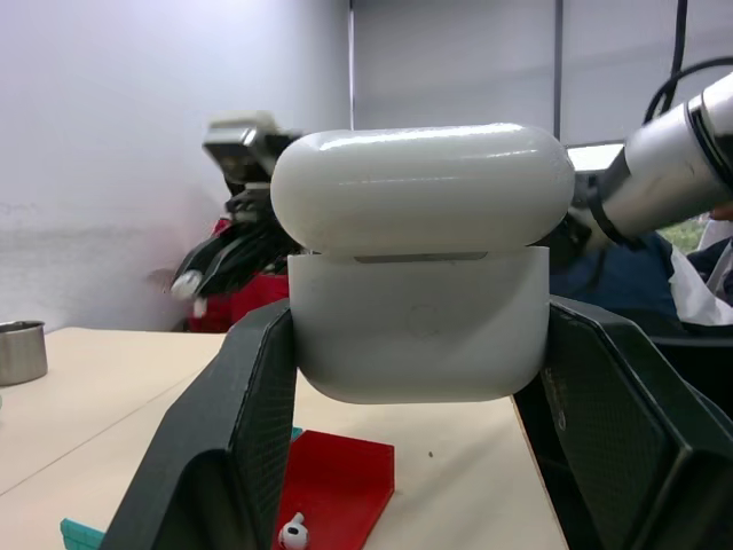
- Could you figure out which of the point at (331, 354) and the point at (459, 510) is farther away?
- The point at (459, 510).
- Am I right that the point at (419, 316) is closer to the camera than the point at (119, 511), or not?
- No.
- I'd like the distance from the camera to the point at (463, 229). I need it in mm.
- 77 mm.
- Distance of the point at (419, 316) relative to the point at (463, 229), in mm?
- 19 mm.
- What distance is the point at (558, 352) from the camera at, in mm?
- 87 mm.
